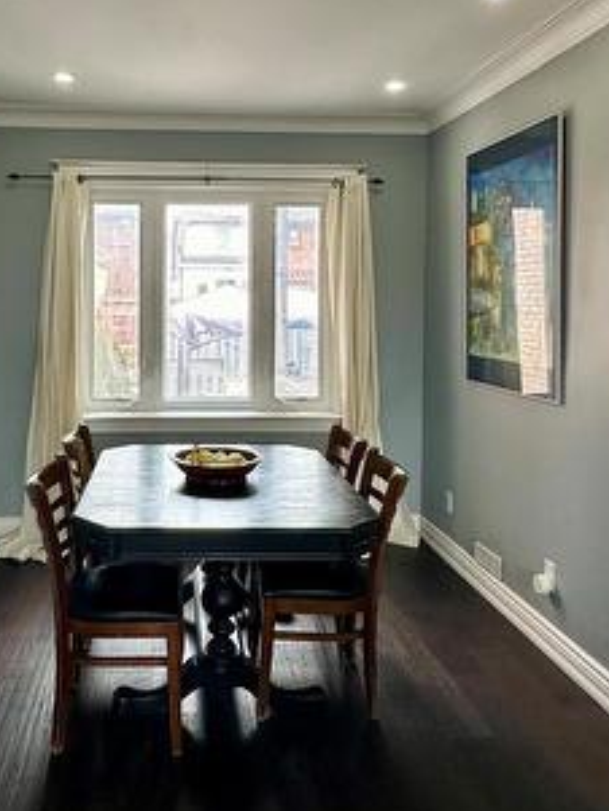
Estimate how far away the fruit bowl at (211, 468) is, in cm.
289.3
